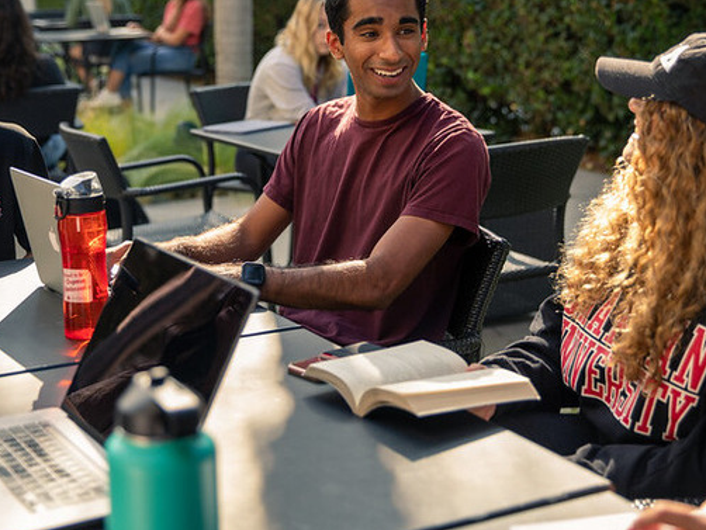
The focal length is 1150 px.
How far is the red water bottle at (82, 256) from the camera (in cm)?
244.5
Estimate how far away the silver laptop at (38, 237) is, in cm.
275.6
